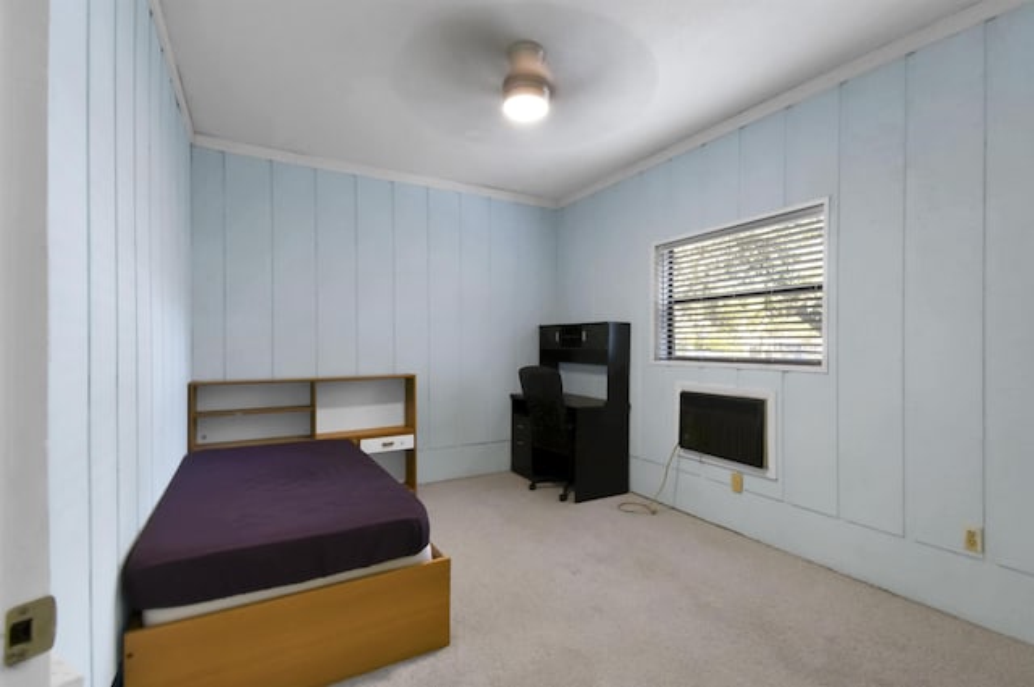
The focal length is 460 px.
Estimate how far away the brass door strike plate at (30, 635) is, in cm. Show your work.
Opposite edges: (51, 595), (6, 666)
Real size ≈ 10.4 cm
Size in the image = √((51 − 6)² + (666 − 595)²) = 84 px
Distance = focal length × real size / size in the image = 460 × 10.4 / 84 = 57.0 cm
